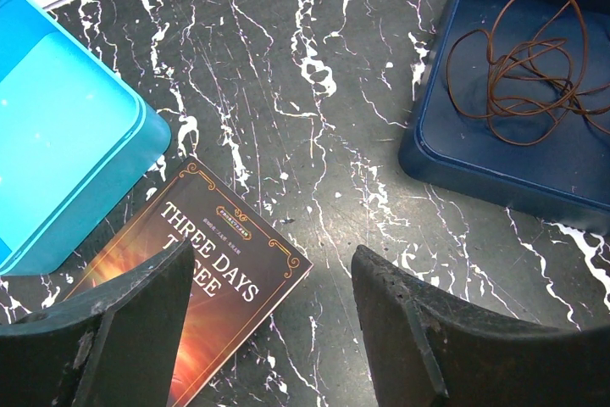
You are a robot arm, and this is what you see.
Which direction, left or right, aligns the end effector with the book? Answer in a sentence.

In the photo, the book is found to the left of the gripper.

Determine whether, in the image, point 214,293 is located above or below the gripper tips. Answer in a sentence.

In the image, point 214,293 is below the gripper tips.

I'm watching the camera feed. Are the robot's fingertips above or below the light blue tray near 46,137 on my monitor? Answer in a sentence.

The robot's fingertips appear below the light blue tray near 46,137 in the picture.

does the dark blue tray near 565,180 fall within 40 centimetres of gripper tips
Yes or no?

Yes.

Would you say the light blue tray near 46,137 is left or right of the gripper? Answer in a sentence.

The side of the gripper that the light blue tray near 46,137 is on is the left.

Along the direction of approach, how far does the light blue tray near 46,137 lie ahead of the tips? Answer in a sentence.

In the pointing direction, the distance still to close between the jaws and the light blue tray near 46,137 is 19.3 centimetres.

